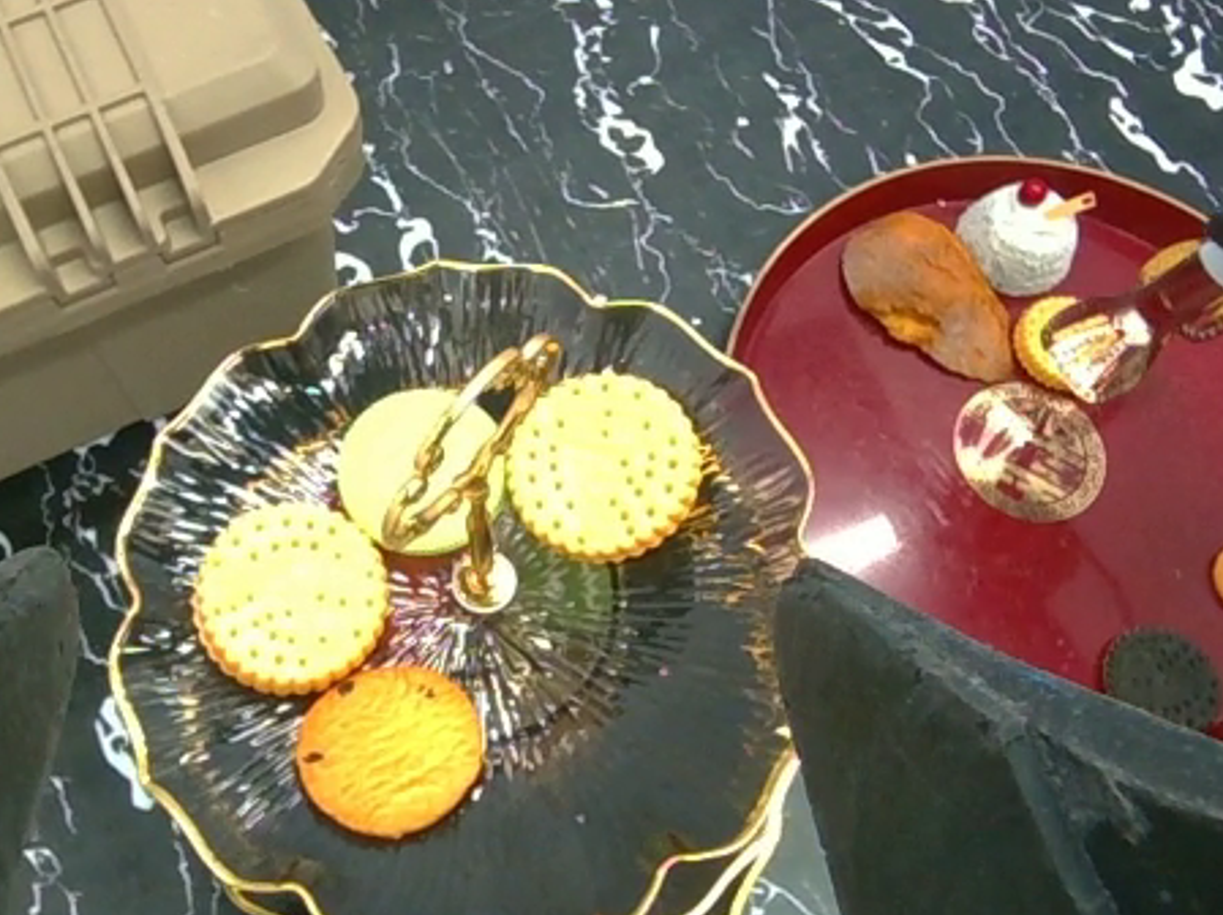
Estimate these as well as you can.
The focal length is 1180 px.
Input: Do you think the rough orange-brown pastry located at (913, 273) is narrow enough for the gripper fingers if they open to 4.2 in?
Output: Yes
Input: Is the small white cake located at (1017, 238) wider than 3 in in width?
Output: No
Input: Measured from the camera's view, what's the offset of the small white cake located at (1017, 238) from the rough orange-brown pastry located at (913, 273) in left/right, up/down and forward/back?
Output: 2 in to the right, then 1 in up, then 0 in back
